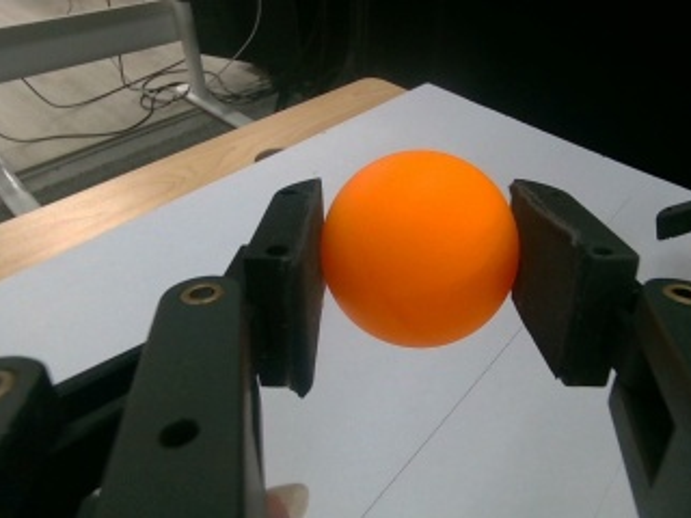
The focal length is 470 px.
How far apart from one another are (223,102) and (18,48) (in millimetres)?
749

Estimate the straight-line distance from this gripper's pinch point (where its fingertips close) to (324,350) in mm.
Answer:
221

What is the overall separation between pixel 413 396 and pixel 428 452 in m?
0.04

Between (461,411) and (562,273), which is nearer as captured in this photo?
(562,273)

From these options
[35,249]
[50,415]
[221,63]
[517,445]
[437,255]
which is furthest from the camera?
[221,63]

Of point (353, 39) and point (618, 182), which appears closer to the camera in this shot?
point (618, 182)

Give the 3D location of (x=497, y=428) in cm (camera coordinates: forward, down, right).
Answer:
(27.5, 10.2, 9.2)

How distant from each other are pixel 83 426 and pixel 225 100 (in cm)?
223.4

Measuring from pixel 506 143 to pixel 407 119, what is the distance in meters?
0.12

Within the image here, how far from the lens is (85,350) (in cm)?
31.6

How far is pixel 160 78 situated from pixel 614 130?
1.99m

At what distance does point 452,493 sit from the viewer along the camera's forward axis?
248mm

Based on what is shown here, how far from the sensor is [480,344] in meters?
0.32

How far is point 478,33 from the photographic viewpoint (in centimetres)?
130.5

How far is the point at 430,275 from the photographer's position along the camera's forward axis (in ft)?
0.31

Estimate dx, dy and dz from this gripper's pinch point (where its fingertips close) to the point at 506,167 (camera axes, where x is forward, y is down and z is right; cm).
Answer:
(38.2, -9.4, 15.9)

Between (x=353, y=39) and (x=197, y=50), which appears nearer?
(x=353, y=39)

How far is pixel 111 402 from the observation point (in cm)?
7.7

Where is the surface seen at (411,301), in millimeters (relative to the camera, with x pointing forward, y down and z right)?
(96, 9, 14)

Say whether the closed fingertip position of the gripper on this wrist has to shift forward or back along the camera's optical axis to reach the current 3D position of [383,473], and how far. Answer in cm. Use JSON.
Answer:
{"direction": "forward", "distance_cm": 14.9}

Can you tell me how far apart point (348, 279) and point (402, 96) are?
554 mm

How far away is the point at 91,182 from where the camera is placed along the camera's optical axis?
5.450 feet

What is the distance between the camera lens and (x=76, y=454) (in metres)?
0.07

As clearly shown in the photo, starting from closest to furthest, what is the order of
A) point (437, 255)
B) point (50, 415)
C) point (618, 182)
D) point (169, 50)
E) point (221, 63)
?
point (50, 415) < point (437, 255) < point (618, 182) < point (221, 63) < point (169, 50)

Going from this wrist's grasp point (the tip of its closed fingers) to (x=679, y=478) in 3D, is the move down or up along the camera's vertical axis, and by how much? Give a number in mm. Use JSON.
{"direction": "down", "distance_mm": 33}

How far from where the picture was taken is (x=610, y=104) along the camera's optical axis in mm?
1086

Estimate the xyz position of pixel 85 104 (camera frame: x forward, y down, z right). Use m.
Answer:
(2.085, -0.657, -1.099)
